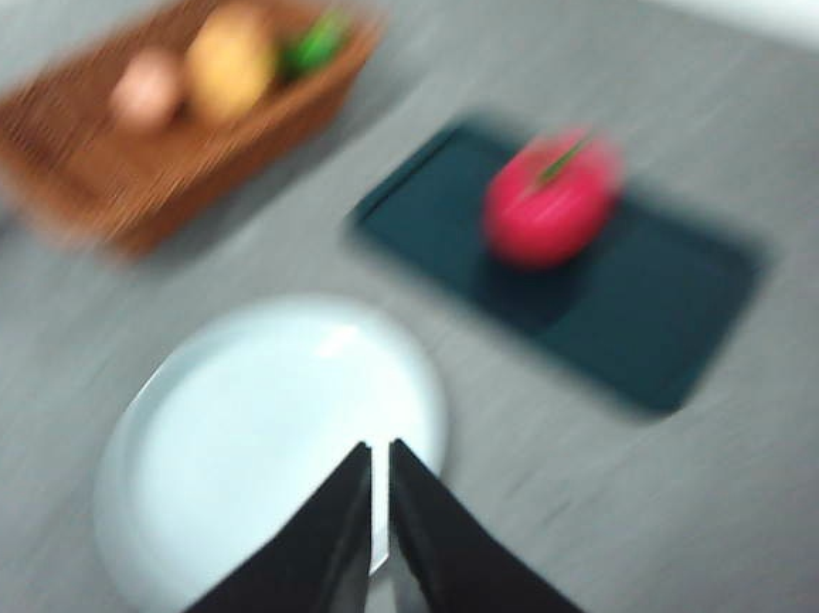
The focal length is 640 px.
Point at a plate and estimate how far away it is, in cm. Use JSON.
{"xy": [247, 416], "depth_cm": 39.2}
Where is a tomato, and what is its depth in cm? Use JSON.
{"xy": [553, 197], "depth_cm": 40.2}
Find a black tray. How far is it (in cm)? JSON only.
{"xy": [638, 313], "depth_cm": 42.1}
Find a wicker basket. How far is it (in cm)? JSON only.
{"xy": [92, 181], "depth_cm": 52.7}
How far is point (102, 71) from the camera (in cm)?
53.9
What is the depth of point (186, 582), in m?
0.33
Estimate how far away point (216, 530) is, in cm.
35.1
